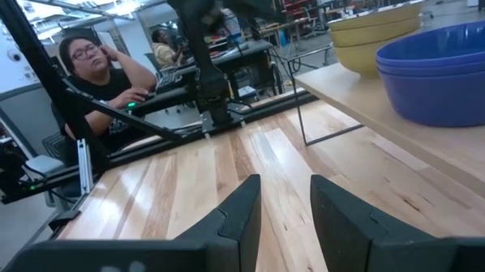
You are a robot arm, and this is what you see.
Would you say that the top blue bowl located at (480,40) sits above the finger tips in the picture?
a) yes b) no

a)

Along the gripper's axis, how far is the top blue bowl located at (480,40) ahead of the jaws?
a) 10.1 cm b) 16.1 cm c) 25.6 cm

b)

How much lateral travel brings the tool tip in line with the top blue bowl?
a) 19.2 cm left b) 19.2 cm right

b)

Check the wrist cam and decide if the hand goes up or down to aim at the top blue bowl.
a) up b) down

a)

